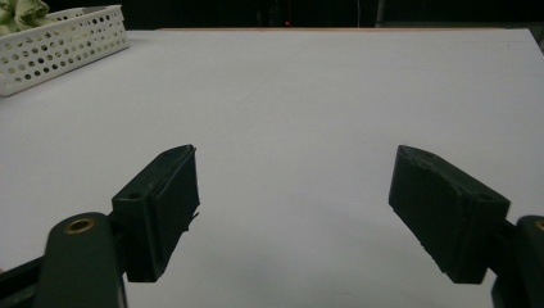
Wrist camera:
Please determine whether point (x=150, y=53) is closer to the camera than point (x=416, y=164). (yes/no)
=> no
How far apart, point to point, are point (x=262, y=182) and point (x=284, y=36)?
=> Around 36.8 centimetres.
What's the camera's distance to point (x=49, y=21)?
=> Its depth is about 46.4 centimetres.
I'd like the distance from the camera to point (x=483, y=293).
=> 12.4 centimetres.
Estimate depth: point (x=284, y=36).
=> Approximately 48.7 centimetres.
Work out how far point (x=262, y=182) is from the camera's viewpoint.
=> 19.8 centimetres.
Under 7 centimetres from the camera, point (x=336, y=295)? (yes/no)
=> no
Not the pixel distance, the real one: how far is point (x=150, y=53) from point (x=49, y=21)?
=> That's roughly 16.5 centimetres.
